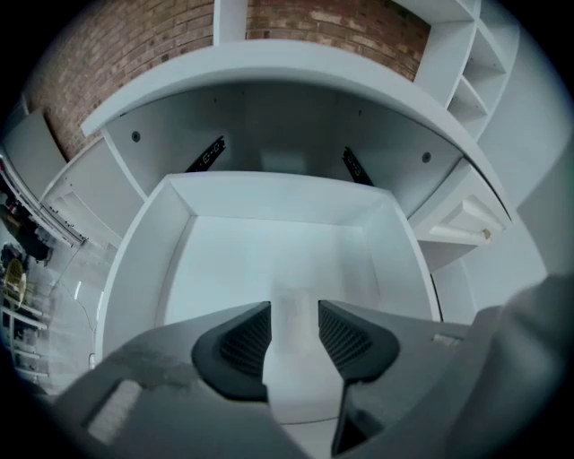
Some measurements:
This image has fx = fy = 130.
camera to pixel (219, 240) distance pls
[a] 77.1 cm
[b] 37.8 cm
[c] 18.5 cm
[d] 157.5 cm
c
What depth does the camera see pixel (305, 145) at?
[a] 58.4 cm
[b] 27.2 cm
b
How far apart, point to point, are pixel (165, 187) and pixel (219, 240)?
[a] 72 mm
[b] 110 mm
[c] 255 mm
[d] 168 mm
b
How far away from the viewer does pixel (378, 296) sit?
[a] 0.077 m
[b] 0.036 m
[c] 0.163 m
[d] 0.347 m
c
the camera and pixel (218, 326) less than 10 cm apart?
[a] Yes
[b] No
a
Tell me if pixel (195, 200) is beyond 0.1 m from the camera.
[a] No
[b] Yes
b
